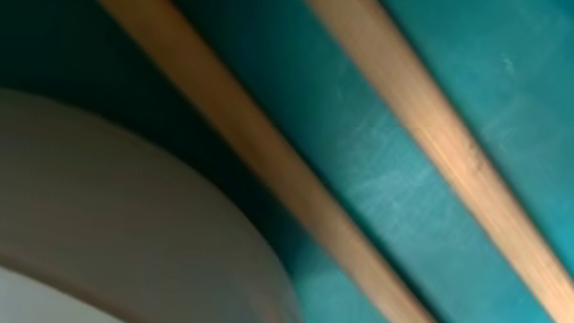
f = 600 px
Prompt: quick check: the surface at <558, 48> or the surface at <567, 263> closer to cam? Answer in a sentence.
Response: Depth-wise, of the surface at <558, 48> and the surface at <567, 263>, the nearer is the surface at <558, 48>.

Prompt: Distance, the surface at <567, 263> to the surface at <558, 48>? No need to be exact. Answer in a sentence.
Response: The real-world distance between the surface at <567, 263> and the surface at <558, 48> is approximately 43 mm.

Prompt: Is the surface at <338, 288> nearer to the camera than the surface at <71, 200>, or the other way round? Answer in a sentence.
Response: Comparing the surface at <71, 200> and the surface at <338, 288>, the smaller distance from the camera belongs to the surface at <71, 200>.

